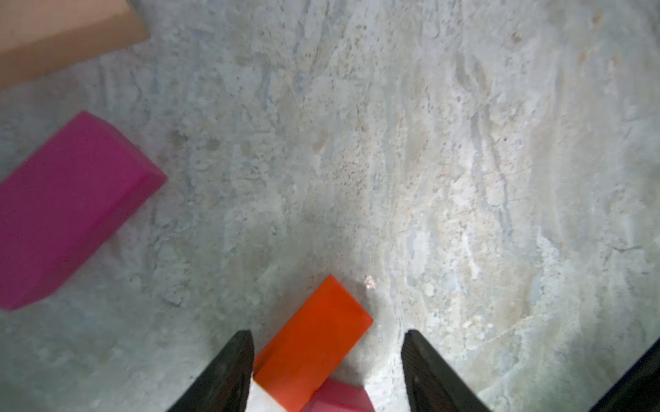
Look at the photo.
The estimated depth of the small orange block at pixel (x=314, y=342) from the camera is 9.5 centimeters.
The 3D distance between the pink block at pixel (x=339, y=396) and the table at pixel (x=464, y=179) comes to 11.6 centimeters.
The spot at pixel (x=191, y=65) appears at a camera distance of 9.3 centimeters.
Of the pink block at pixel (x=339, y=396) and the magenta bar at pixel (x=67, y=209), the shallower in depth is the magenta bar.
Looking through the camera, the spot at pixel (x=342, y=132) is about 10.7 centimeters away.
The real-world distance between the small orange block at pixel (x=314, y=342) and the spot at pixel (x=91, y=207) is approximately 9.1 centimeters.
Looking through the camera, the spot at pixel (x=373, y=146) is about 11.1 centimeters away.
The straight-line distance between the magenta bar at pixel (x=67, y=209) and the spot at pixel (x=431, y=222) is 14.5 centimeters.
